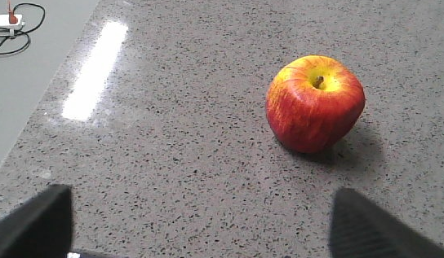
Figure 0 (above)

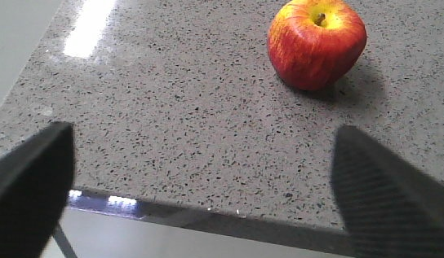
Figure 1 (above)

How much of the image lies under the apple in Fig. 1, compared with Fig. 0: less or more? more
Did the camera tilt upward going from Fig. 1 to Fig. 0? yes
